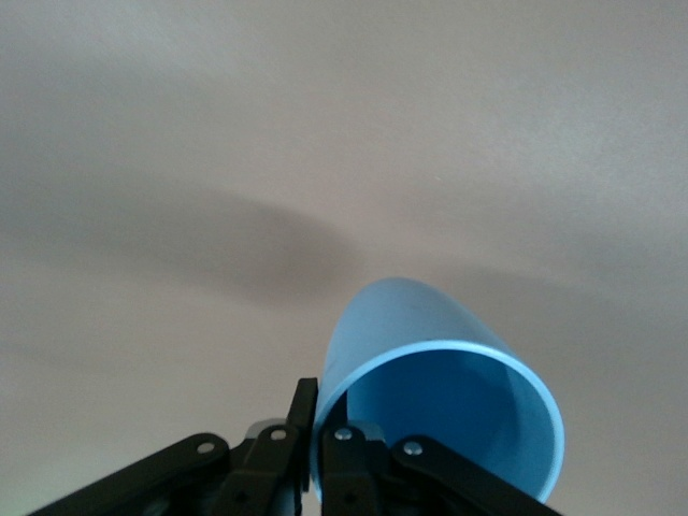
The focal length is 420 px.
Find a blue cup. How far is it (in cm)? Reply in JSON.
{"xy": [419, 368], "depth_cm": 21.7}
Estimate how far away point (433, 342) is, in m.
0.119
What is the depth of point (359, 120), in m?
0.276
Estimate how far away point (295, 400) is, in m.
0.144
